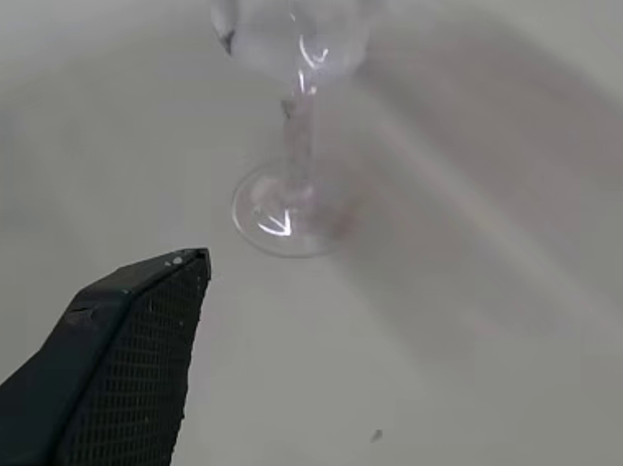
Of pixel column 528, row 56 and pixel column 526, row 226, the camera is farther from pixel column 528, row 56.
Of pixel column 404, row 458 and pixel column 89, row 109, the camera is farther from pixel column 89, row 109.
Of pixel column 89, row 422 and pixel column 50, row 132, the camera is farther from pixel column 50, row 132.
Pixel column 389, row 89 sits 15.8 in from the camera.
